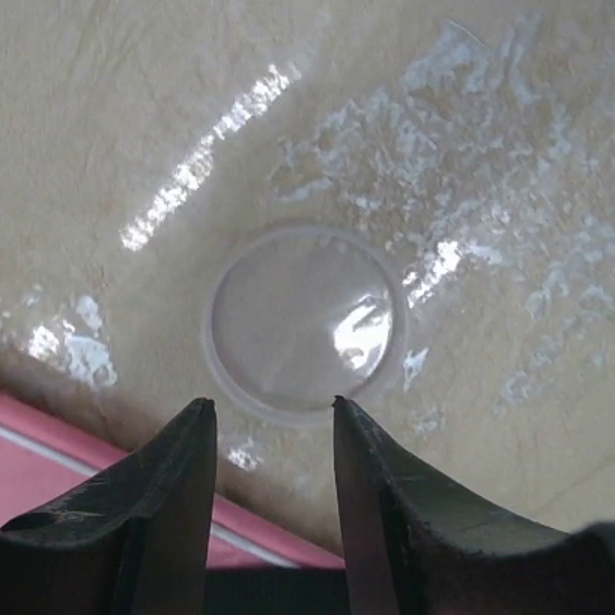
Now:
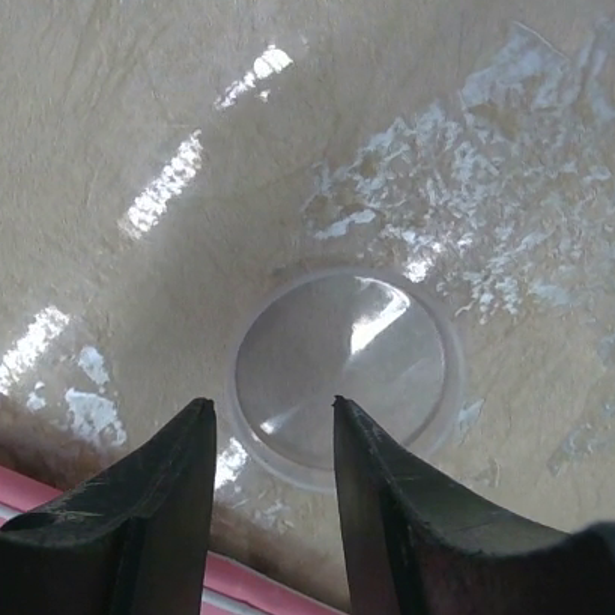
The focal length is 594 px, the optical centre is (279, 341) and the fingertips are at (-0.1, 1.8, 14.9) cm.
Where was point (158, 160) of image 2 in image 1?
[147, 133]
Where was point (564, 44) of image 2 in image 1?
[489, 38]
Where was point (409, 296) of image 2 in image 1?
[362, 254]
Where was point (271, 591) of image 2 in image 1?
[242, 516]
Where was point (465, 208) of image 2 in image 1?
[408, 177]
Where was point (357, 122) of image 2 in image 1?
[315, 103]
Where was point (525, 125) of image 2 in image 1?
[458, 107]
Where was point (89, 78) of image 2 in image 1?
[89, 64]
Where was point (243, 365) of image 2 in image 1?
[219, 312]
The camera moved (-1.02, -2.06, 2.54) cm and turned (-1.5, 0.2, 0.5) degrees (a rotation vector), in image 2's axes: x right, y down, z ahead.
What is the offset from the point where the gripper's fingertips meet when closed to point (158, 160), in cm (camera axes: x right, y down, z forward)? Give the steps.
Match in image 1: (147, 133)
Lens distortion: small
Without the rotation = (147, 133) rotated by (1.5, -0.2, -0.5) degrees = (142, 116)
Parallax in y = 116 - 160 = -44 px
Pixels from centre = 116 - 341 = -225 px
Depth = (focal length × move down - pixels from centre × move ahead) / parallax = (594 × (-2.06) - (-225) × 2.54) / (-44) = (-1223.64 - (-571.5)) / (-44) = -652.14 / (-44) = 14.8 cm
Right of the camera = (x - centre x) × depth / focal length = (158 - 279) × 14.8 / 594 = -3.0 cm
Down from the camera = (y - centre y) × depth / focal length = (160 - 341) × 14.8 / 594 = -4.5 cm
Offset = (right, down, depth) - fingertips = (-3.0, -4.5, 14.8) - (-0.1, 1.8, 14.9) = (-2.9, -6.3, -0.1) cm
Would the fingertips close on that exact spot? no
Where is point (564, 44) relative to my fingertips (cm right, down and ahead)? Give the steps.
Match in image 1: (489, 38)
Lens distortion: small
Without the rotation = (489, 38) rotated by (1.5, -0.2, -0.5) degrees = (487, 17)
Parallax in x = 487 - 564 = -77 px
Pixels from centre = 487 - 279 = 208 px
Depth = (focal length × move right - pixels from centre × move ahead) / parallax = (594 × (-1.02) - 208 × 2.54) / (-77) = (-605.88 - 528.32) / (-77) = -1134.2 / (-77) = 14.7 cm
Right of the camera ≈ 7.2 cm
Down from the camera ≈ -7.5 cm
Offset = (right, down, depth) - fingertips = (7.2, -7.5, 14.7) - (-0.1, 1.8, 14.9) = (7.3, -9.3, -0.2) cm
Would the fingertips close on that exact spot? no
